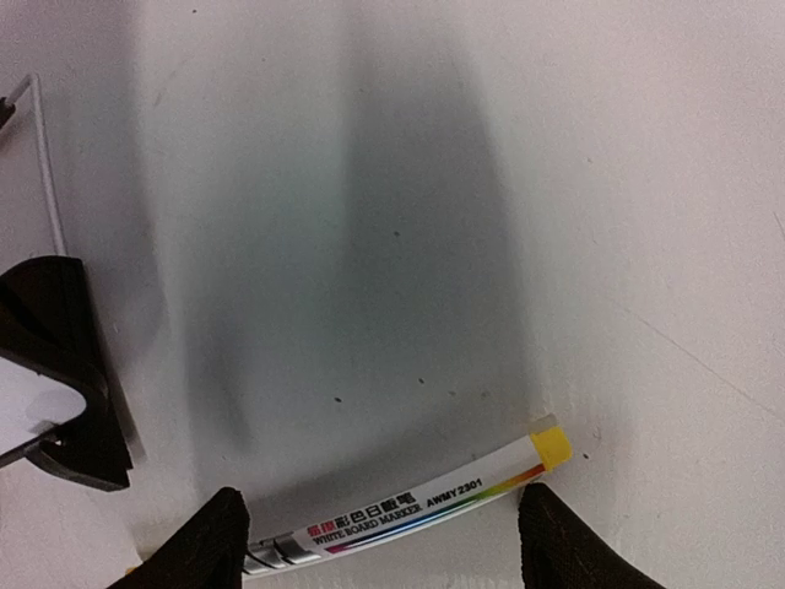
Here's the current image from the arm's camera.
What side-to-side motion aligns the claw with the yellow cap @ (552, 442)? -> right: 0.041 meters
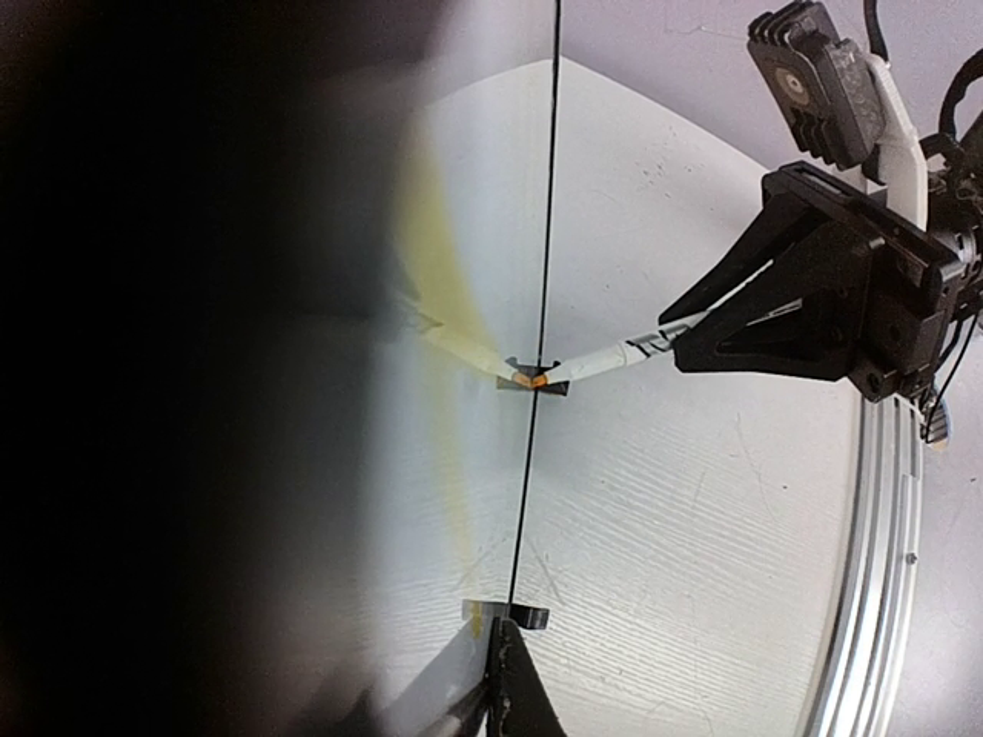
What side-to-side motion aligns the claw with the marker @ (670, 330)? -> right: 0.070 meters
